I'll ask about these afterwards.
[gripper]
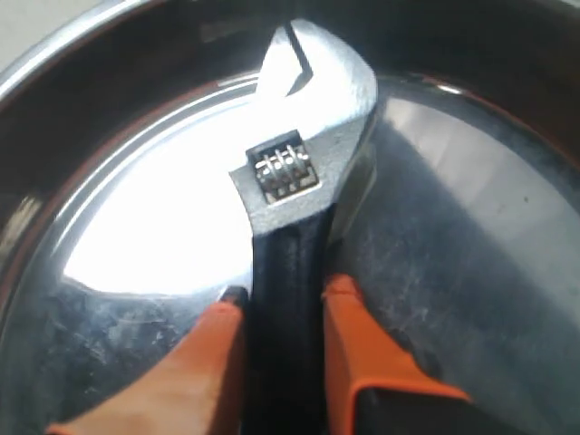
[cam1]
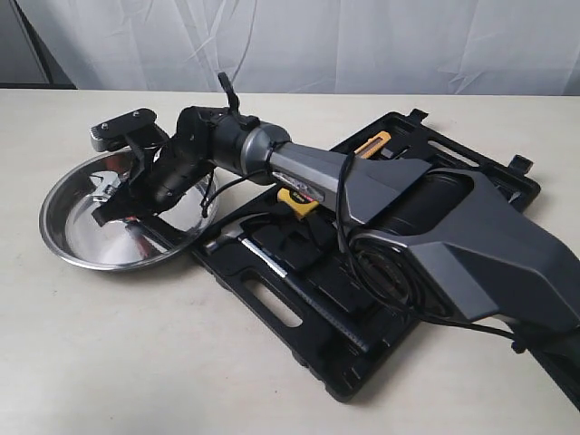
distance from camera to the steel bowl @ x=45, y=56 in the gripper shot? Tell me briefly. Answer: It's about 12.6 centimeters away.
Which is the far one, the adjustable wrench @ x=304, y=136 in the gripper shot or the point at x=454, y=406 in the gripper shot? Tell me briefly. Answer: The adjustable wrench @ x=304, y=136 in the gripper shot is deeper.
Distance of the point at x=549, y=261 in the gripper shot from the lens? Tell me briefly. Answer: Roughly 12.9 centimeters from the viewpoint.
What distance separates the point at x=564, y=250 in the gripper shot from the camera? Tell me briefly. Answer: Its depth is about 13.0 centimeters.
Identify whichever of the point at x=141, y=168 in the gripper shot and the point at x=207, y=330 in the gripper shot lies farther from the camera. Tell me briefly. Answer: The point at x=141, y=168 in the gripper shot, by depth.
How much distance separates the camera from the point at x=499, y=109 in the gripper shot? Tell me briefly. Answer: Depth: 13.9 centimeters.
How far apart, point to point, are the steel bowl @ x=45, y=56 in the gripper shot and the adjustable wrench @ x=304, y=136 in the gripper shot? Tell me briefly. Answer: 8.1 centimeters or so.
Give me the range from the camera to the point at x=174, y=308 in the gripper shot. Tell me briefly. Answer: Depth: 13.7 centimeters.
